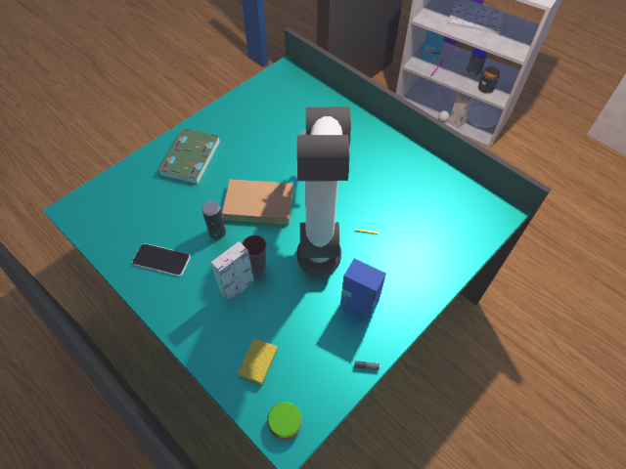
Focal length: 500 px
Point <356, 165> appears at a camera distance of 1.72 m.
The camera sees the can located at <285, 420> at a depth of 1.23 m.
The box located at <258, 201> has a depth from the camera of 1.59 m.
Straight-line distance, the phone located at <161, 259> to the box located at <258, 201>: 0.34 m.
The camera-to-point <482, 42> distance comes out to 2.32 m.
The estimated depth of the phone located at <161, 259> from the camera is 1.51 m.
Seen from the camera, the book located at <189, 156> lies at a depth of 1.70 m.
